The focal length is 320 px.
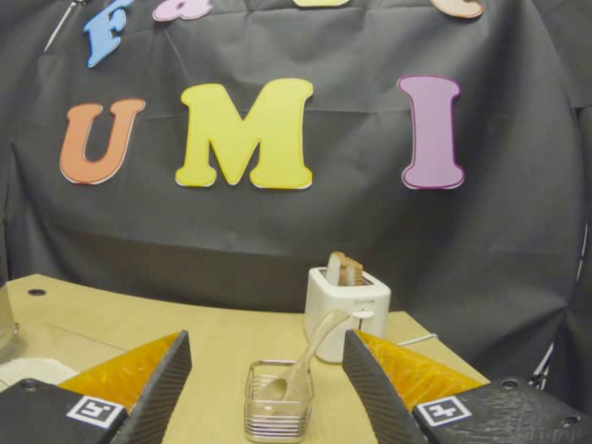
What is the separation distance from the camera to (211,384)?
42.7cm

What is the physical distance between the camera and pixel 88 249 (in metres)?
0.815

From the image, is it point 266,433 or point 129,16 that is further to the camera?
point 129,16

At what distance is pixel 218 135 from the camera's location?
773 millimetres

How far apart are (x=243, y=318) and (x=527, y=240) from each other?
742mm

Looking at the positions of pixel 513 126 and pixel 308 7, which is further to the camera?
pixel 308 7

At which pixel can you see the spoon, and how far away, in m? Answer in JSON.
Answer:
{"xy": [306, 353], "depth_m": 0.362}

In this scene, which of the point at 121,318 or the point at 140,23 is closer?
the point at 121,318

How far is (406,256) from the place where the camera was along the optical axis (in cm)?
73.4

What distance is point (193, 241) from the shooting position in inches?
30.57

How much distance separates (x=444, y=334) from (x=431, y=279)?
17.1 centimetres

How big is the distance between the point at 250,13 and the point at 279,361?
1015 mm

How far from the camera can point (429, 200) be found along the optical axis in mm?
697

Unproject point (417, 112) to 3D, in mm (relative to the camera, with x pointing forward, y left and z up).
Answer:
(673, -291, 288)

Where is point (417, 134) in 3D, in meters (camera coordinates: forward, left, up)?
(0.676, -0.284, 0.228)

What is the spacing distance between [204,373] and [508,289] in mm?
714

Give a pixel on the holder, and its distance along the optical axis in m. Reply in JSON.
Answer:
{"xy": [277, 415], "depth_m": 0.281}

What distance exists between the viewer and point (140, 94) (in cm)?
82.8

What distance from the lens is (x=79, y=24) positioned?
84.4cm
